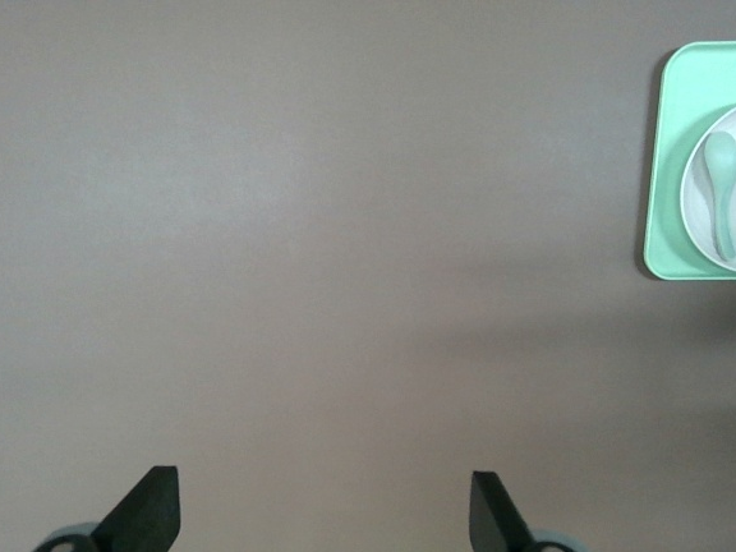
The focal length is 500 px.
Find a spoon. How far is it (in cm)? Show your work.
Position in the image: (723, 160)
Edges: (721, 132), (721, 257)
Size in pixels = 257 − 132 = 125 px
Actual size ≈ 14.5 cm
Distance = focal length × actual size / size in pixels = 500 × 14.5 / 125 = 58.0 cm
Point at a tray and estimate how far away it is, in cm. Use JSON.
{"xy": [708, 77], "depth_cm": 56.2}
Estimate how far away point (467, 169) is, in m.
0.586
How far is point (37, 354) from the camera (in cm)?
63.8
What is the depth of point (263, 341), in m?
0.630
